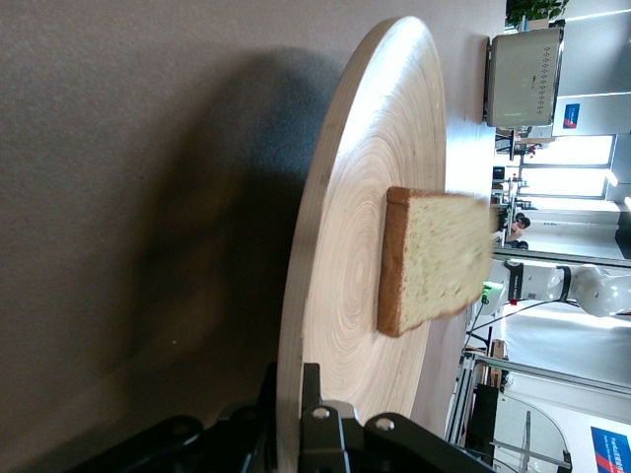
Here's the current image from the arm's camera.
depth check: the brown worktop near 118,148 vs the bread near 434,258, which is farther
the bread
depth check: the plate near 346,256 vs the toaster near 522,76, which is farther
the toaster
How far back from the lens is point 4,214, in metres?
about 0.090 metres
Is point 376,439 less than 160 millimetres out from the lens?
yep
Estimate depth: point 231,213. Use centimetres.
about 16.3 centimetres
